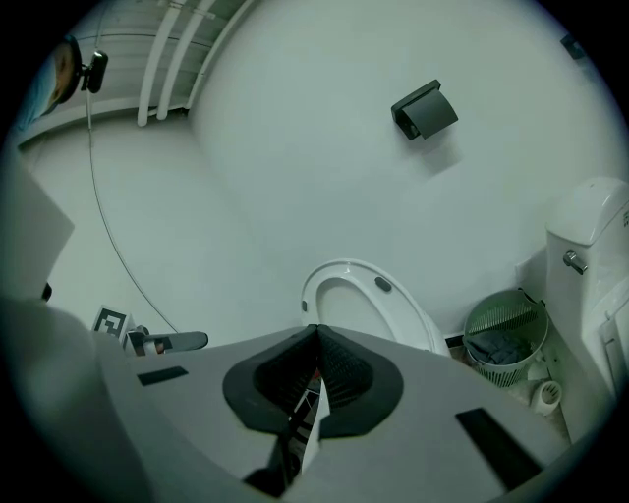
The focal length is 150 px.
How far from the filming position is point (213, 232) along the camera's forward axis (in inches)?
33.50

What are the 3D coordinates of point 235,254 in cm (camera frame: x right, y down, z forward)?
(-52.8, 1.6, 89.8)

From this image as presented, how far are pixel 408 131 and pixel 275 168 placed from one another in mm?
614

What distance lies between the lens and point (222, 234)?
34.96 inches

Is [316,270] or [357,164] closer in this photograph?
[316,270]

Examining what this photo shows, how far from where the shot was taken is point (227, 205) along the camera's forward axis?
3.227ft

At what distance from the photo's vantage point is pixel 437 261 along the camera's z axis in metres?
0.495

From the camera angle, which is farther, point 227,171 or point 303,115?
point 227,171

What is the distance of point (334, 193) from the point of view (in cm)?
60.5

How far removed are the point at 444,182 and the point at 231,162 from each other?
1.169m

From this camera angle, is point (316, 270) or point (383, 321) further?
point (316, 270)

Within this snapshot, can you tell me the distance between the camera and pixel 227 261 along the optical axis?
2.787ft

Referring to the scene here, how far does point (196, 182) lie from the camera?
0.863 m

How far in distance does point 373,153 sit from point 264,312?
101.5 cm

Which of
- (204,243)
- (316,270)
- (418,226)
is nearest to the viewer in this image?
(316,270)

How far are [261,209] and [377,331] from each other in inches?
33.50

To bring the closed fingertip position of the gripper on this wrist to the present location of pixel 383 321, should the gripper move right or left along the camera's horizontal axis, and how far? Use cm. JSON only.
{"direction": "right", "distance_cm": 17.4}

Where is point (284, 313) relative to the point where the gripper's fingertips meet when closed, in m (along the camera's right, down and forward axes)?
(-0.213, 0.372, 0.864)

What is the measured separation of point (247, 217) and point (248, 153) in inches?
16.34

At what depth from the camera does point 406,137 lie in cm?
38.9

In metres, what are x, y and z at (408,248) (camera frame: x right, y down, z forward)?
(0.369, -0.018, 0.540)

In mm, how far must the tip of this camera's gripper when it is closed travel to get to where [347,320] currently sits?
340

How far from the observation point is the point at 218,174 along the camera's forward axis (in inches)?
37.44

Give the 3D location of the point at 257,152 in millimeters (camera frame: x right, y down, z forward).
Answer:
(-325, -557, 706)

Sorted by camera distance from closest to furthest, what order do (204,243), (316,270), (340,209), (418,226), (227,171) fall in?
(316,270) < (418,226) < (340,209) < (204,243) < (227,171)

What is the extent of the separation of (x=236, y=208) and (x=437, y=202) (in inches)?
45.99

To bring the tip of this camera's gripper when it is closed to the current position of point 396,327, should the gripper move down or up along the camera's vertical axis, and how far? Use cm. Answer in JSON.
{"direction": "down", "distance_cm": 12.5}
